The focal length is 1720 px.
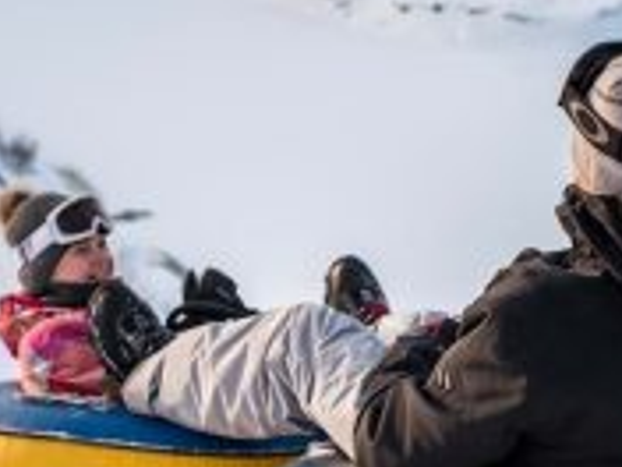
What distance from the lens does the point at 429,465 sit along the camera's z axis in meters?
4.14

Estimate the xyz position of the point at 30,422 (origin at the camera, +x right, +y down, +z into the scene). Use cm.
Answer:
(-88, 59, 533)

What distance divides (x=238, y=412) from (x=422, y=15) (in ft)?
194

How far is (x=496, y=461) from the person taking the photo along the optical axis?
414 centimetres

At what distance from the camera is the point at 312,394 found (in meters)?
4.75

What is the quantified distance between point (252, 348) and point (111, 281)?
0.79 metres

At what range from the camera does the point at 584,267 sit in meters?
4.08

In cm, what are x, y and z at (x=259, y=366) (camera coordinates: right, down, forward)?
(-15, 38, 492)

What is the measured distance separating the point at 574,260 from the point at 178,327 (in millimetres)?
1837

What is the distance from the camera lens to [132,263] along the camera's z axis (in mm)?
29746

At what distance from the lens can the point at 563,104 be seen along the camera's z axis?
13.3 ft

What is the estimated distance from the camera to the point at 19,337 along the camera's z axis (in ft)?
19.5

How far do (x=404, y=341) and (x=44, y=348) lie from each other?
5.25 feet

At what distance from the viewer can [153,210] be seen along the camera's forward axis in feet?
130

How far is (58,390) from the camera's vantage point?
18.4 ft

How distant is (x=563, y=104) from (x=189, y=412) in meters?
1.67

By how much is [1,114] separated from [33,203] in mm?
44004

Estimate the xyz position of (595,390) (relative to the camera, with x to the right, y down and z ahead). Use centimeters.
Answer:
(65, 36, 397)
